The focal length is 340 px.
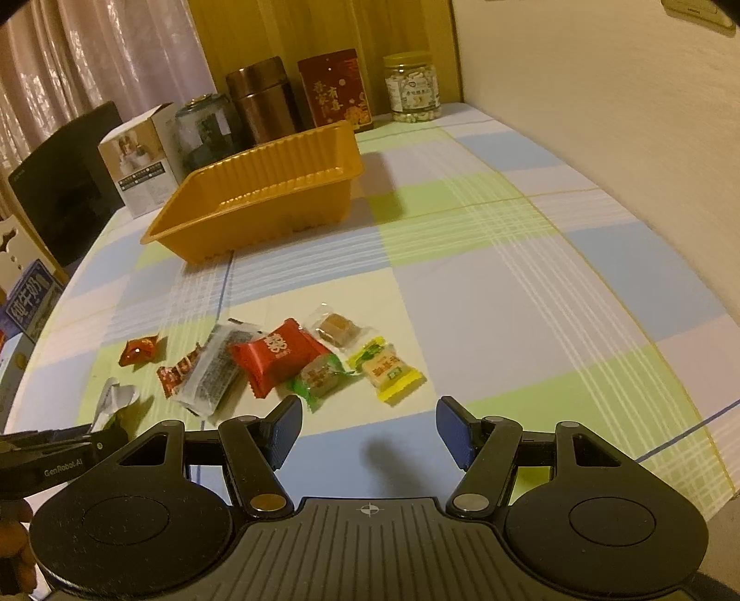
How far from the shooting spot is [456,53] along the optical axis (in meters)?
0.564

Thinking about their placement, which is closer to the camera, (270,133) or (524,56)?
(524,56)

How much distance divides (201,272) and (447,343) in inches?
11.74

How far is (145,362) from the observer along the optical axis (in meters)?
0.293

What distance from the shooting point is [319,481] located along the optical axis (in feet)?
0.630

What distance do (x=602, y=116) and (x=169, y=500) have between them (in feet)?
1.599

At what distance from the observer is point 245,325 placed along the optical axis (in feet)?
0.893

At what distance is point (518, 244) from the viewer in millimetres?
300

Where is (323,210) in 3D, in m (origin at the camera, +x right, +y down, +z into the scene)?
(-0.050, -0.119, 0.360)

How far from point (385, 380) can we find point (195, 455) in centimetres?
15.2

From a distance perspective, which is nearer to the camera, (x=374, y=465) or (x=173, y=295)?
(x=374, y=465)

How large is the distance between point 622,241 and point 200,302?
1.471 feet

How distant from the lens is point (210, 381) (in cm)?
23.4

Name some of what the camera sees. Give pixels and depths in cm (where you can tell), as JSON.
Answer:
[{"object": "yellow sweet", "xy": [389, 370], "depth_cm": 22.4}, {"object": "green sweet", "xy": [319, 379], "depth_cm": 22.8}, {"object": "copper canister", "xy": [264, 102], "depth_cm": 50.6}, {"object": "wall", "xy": [601, 116], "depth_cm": 29.2}, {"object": "red tin", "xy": [336, 90], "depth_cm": 52.0}, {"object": "dark screen", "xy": [65, 185]}]

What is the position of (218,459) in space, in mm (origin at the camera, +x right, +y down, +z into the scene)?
(-42, 38, 83)

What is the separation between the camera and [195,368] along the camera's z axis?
0.244m

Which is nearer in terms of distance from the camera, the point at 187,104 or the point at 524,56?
the point at 524,56

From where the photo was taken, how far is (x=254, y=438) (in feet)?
0.300
